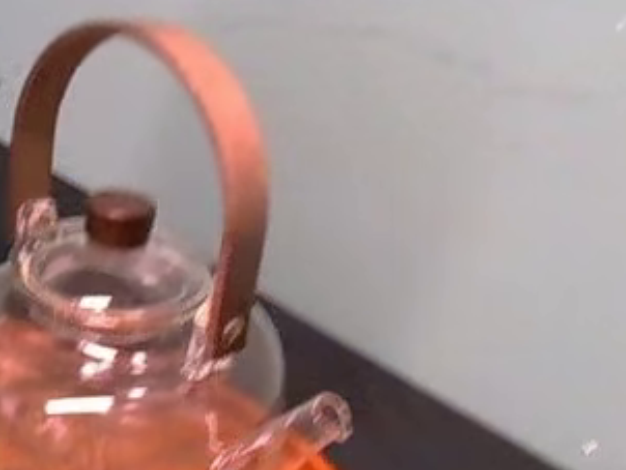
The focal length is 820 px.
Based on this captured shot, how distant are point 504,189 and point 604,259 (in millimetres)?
62

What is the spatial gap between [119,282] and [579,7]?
251 millimetres

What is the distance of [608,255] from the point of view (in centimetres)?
40.0

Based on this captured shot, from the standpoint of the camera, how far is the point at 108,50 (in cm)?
64.9

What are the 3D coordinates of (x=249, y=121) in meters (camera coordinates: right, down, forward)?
(-0.021, -0.037, 0.268)

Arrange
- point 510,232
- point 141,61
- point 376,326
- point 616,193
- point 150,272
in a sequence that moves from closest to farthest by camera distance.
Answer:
point 150,272, point 616,193, point 510,232, point 376,326, point 141,61

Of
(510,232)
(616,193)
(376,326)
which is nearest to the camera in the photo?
(616,193)

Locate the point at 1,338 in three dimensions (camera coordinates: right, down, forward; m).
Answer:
(-0.113, 0.038, 0.287)

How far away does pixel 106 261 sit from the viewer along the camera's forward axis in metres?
0.309

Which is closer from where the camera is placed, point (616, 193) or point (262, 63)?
point (616, 193)

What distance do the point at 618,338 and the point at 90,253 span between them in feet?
0.833

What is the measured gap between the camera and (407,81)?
0.464 m

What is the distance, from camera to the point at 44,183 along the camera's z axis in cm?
34.3

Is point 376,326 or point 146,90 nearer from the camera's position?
point 376,326

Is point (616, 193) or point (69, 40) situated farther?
point (616, 193)

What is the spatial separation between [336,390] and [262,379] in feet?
0.502

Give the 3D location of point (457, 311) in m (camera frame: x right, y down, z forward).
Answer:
(0.079, 0.043, 0.460)

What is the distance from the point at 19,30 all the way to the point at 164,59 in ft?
1.765

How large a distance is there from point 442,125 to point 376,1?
0.272ft

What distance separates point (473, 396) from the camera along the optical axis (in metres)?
0.461

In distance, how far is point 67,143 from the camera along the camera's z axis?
2.330ft

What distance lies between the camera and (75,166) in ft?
2.311

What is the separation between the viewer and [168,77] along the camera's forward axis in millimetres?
604
